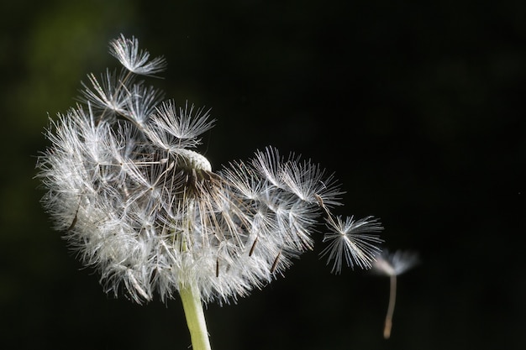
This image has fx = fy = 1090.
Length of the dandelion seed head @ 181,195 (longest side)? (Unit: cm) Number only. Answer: 4.7
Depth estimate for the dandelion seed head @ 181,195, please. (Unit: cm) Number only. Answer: 14.5
